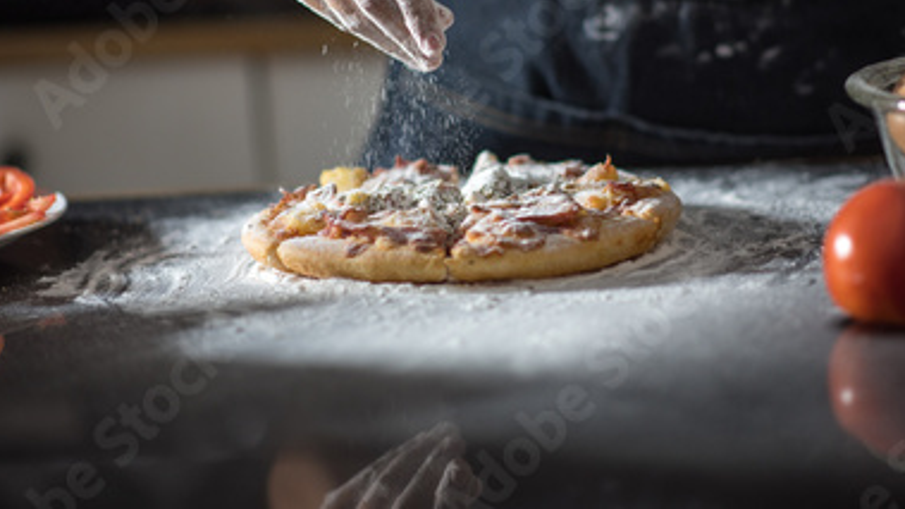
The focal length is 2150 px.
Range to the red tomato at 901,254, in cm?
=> roughly 101.9 centimetres
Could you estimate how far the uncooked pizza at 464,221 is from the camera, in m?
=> roughly 1.188 metres
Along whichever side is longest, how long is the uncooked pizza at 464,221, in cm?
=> roughly 23.8 centimetres
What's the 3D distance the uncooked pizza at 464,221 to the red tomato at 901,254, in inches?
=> roughly 10.6 inches
